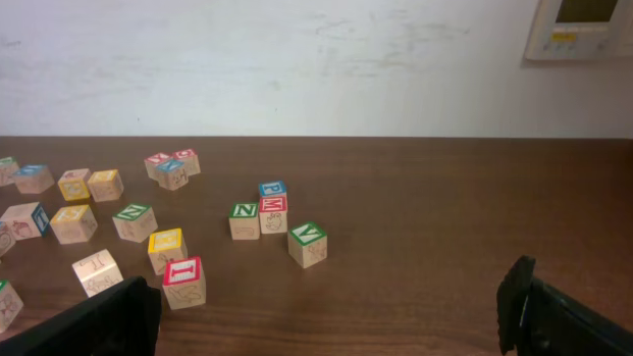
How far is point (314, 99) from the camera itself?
60.1cm

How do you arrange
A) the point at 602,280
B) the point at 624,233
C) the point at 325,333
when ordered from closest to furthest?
the point at 325,333
the point at 602,280
the point at 624,233

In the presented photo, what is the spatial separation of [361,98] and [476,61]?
0.674 feet

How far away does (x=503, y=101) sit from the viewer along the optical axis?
1.987 feet

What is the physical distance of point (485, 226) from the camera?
1.304 ft

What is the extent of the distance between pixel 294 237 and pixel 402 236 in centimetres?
13.0

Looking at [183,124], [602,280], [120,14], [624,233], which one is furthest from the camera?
[183,124]

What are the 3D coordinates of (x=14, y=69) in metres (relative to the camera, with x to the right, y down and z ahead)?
(-0.538, -0.193, 0.576)

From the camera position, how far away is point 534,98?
0.603 m

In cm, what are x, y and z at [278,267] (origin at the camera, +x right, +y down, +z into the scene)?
(-3.9, 9.2, 33.8)

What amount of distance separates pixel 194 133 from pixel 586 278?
2.029ft

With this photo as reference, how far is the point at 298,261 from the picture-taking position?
0.341m

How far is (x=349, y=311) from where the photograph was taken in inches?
11.49

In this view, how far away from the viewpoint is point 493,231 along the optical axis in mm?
390

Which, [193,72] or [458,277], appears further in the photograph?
[193,72]

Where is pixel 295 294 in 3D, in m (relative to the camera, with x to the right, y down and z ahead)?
(-0.020, 0.108, 0.309)

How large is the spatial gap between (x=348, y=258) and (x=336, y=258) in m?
0.012

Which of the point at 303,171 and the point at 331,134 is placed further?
the point at 331,134

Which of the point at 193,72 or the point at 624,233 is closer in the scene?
the point at 624,233

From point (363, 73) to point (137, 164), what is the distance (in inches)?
16.18

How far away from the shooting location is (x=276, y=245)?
368 millimetres

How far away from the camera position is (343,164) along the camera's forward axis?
21.12 inches

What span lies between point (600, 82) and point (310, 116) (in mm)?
521
